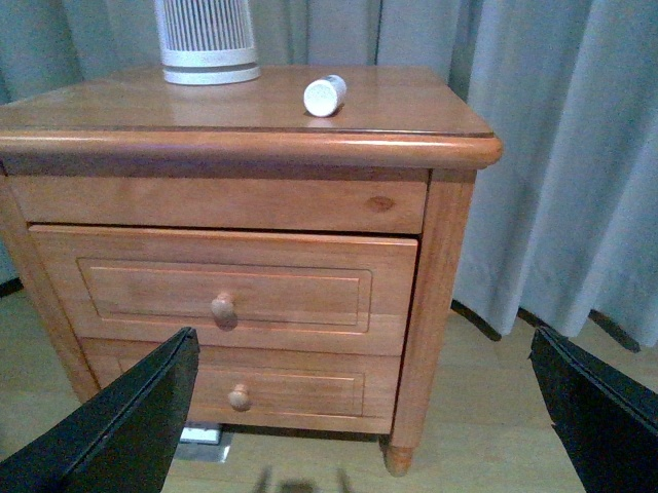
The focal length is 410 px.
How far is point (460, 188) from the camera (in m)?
0.351
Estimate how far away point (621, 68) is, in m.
0.609
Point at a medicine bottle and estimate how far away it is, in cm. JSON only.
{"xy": [326, 95], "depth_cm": 35.4}
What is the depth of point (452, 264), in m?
0.392
